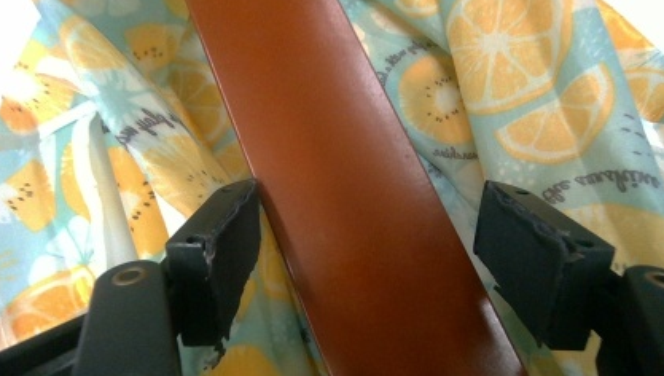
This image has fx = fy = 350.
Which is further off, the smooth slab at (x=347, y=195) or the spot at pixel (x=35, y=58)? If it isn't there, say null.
Between the smooth slab at (x=347, y=195) and the spot at pixel (x=35, y=58), the one lying at greater depth is the spot at pixel (x=35, y=58).
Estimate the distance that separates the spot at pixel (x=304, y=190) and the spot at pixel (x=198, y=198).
The distance separating the spot at pixel (x=304, y=190) and the spot at pixel (x=198, y=198) is roughly 0.033 m.
